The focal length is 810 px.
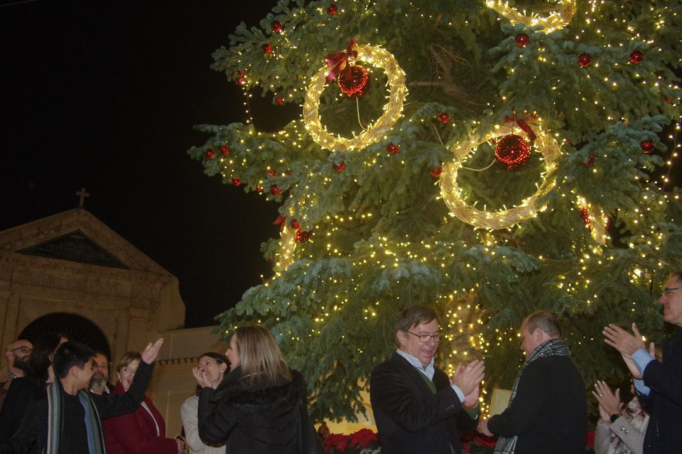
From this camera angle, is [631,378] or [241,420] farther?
[631,378]

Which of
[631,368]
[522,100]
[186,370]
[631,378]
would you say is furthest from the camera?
[186,370]

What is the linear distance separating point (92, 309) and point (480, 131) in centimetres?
1760

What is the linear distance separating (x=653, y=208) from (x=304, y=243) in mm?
3700

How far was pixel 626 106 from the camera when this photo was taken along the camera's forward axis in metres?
7.55

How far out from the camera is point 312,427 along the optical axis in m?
4.63

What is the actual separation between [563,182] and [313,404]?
3.18 meters

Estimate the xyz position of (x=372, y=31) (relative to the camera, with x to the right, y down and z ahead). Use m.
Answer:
(0.31, -1.96, 8.29)

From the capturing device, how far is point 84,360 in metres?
4.68

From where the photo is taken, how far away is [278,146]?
8662mm

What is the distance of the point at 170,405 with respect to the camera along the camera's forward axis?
855 inches

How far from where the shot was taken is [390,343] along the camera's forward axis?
797cm

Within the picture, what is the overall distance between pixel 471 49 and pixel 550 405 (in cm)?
564

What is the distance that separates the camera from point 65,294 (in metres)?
22.6

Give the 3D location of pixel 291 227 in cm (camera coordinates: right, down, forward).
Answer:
(-49, 1, 813)

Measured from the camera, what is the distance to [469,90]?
969 centimetres

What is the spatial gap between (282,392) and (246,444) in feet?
1.12

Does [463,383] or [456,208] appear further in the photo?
[456,208]

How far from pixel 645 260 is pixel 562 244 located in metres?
2.08

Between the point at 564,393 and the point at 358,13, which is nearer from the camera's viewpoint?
the point at 564,393

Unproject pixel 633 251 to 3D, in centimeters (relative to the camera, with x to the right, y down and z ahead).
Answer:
(261, 22, 738)

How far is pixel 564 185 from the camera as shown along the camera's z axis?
7.45 m

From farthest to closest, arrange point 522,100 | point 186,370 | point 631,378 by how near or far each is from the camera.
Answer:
point 186,370, point 631,378, point 522,100
